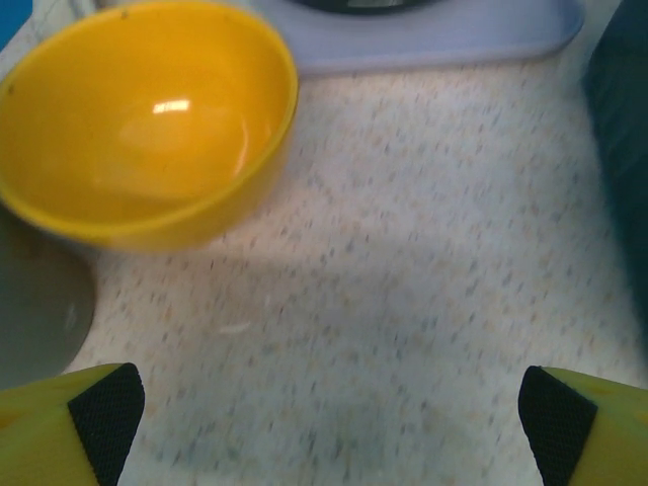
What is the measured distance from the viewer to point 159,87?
0.585 ft

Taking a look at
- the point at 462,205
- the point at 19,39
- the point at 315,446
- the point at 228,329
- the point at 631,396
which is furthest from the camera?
the point at 19,39

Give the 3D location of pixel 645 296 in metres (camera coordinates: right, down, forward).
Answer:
(0.123, 0.020, 0.149)

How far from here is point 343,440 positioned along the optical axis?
0.459ft

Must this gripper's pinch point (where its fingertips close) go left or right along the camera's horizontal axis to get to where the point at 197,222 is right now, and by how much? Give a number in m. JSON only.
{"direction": "left", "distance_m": 0.041}

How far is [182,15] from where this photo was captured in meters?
0.16

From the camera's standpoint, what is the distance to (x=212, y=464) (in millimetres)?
138

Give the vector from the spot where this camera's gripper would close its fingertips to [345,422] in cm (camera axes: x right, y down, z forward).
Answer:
(0.7, 3.1, 5.0)

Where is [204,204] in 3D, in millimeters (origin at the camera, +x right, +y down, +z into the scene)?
(-36, -11, 117)

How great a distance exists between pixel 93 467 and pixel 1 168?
0.11 metres

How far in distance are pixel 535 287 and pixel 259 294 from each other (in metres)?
0.11

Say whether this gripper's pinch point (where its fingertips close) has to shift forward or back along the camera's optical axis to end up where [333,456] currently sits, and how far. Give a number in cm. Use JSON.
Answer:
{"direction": "forward", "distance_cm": 4.5}

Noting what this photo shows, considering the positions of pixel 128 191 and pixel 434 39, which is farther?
pixel 434 39

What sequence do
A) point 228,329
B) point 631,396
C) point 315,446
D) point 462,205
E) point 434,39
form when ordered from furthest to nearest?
1. point 434,39
2. point 462,205
3. point 228,329
4. point 315,446
5. point 631,396

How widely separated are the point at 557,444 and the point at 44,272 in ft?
0.52

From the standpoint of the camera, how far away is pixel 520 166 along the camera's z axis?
0.620 ft

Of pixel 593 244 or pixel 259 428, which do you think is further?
pixel 593 244

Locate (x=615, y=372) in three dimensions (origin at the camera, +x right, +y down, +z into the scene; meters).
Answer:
(0.109, 0.048, 0.146)

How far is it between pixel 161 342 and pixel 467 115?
0.18m

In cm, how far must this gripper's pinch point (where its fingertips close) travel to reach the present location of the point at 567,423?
4.9

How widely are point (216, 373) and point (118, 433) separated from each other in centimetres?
6.9

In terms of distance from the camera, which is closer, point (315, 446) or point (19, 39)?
point (315, 446)

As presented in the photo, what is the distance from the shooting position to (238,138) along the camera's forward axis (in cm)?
18.4

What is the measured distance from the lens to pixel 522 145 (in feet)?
0.64

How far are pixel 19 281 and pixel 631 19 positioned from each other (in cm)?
25.0

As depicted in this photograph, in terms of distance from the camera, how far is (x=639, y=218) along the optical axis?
0.15 metres

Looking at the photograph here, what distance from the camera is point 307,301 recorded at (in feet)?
0.54
